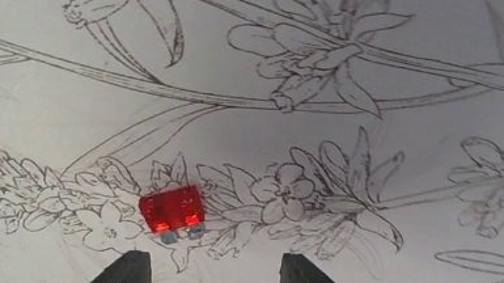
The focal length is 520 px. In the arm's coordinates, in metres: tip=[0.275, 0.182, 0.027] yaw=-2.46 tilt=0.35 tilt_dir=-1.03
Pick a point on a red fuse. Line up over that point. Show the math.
Red fuse: at (173, 211)
Spot straight below the gripper: (202, 225)
Offset right in the image ~ -0.009 m
Offset up in the image ~ 0.007 m
Image right, in the arm's axes = (cos(yaw), sin(yaw)) = (cos(-2.46), sin(-2.46)) = (-0.777, -0.630)
Image up, in the arm's axes = (-sin(yaw), cos(yaw)) = (0.630, -0.777)
Move = offset right * image right + offset up * image up = -0.009 * (-0.777, -0.630) + 0.007 * (0.630, -0.777) = (0.011, 0.000) m
New position = tip + move = (0.275, 0.182) + (0.011, 0.000) = (0.286, 0.182) m
Distance to move = sqrt(0.011**2 + 0.000**2) = 0.011 m
Lined up to begin with (within 0.02 m)? 0.011 < 0.02, so yes
